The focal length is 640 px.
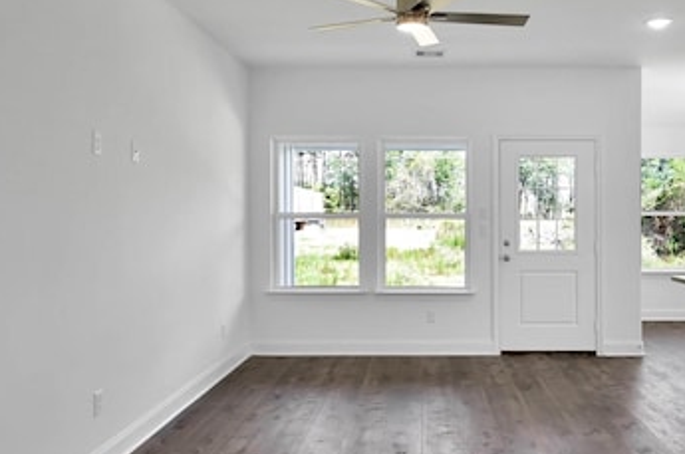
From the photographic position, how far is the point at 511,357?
5682 millimetres

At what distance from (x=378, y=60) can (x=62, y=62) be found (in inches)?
122

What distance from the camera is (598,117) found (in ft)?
18.6

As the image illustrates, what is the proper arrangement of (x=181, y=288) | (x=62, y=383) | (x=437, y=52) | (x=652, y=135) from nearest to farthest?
(x=62, y=383)
(x=181, y=288)
(x=437, y=52)
(x=652, y=135)

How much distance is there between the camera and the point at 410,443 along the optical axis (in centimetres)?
364

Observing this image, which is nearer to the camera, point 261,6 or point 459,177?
point 261,6

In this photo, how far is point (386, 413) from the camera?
13.8ft

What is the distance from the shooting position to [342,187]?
6044 millimetres

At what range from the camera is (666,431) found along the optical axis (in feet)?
12.0

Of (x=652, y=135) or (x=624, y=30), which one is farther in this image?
(x=652, y=135)

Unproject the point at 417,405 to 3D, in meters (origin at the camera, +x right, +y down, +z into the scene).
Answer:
(0.52, 1.21, 4.35)

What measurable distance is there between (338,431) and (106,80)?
234 cm

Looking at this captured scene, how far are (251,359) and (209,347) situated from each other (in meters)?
0.92

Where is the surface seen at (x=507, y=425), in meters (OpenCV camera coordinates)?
(1.02, 1.22, 3.88)

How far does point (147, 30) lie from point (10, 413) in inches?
88.9

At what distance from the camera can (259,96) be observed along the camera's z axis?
6023mm

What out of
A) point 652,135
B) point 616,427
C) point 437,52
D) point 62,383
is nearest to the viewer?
point 62,383

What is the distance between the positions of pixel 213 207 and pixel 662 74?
4.25 metres

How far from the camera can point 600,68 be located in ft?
18.5

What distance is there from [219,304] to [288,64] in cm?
221

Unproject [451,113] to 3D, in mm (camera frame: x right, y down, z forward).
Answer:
(1018, -1041, 5841)

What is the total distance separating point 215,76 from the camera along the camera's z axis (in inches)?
203
